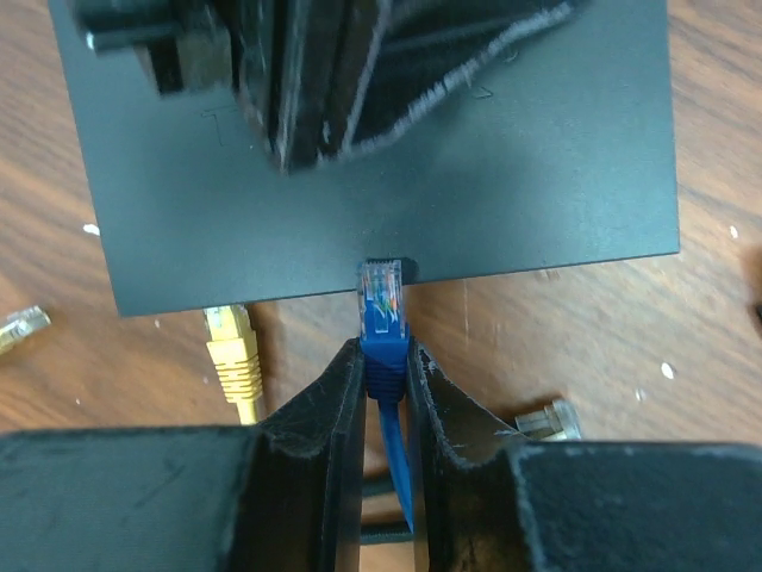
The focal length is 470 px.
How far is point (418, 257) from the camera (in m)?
0.12
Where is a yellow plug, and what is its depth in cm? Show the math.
Pixel: (233, 352)
Opposite edges: (215, 368), (259, 361)
Span in the image = √((259 − 215)² + (368 − 361)²) = 45 px
True span ≈ 1.4 cm
Distance = focal length × true span ÷ span in the image = 470 × 1.4 ÷ 45 = 14.6 cm
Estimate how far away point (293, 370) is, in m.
0.16
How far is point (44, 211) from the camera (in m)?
0.17
